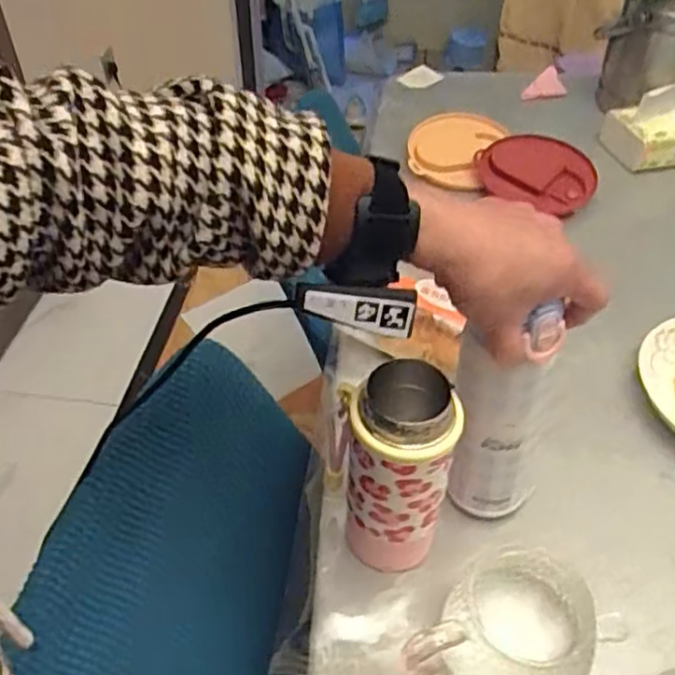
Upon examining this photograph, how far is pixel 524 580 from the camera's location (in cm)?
52.0

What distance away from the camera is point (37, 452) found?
1.577 m

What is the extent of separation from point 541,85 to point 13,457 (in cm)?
138.5

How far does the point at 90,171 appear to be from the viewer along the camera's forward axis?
29.9 cm

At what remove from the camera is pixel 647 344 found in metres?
0.699

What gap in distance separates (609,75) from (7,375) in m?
1.458

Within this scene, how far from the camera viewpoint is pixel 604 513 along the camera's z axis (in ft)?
1.913

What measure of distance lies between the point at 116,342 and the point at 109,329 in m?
0.035

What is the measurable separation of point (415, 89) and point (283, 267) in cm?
94.1

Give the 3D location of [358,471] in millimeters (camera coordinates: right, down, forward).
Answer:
(14, 91, 470)

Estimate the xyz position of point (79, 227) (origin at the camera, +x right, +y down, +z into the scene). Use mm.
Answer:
(-117, -50, 297)

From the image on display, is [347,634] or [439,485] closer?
[439,485]

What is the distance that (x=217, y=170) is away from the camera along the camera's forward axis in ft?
1.023

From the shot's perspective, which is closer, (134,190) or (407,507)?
(134,190)

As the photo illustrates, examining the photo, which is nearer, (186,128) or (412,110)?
(186,128)

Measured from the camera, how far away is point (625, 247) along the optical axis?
105.1cm

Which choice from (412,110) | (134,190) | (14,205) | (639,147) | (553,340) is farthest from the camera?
(412,110)

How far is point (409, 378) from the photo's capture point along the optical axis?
46.6 cm

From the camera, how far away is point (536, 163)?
0.906 metres

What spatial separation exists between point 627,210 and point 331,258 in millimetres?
811

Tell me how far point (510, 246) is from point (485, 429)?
16.6 cm

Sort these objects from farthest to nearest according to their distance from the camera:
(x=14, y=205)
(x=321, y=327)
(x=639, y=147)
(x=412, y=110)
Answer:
(x=412, y=110) > (x=639, y=147) > (x=321, y=327) > (x=14, y=205)

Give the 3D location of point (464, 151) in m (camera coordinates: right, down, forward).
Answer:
(0.184, -0.270, 0.980)
